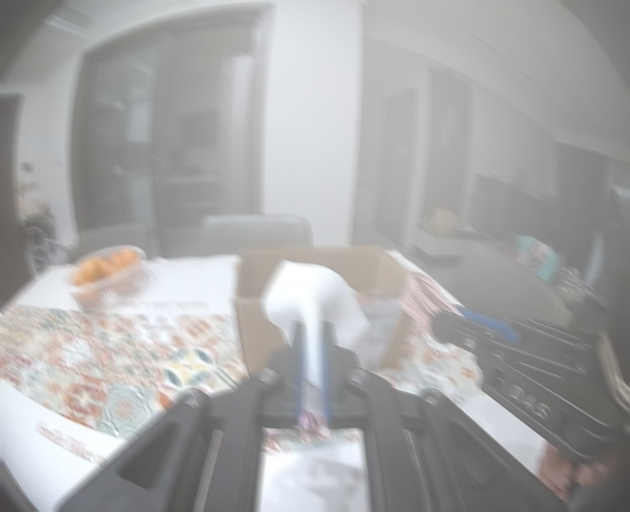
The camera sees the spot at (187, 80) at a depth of 235.2 centimetres.
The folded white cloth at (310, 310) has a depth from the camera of 12.3 centimetres.
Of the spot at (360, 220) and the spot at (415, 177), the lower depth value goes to the spot at (415, 177).
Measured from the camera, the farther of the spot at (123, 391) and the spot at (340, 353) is the spot at (123, 391).
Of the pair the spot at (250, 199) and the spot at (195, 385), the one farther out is the spot at (250, 199).
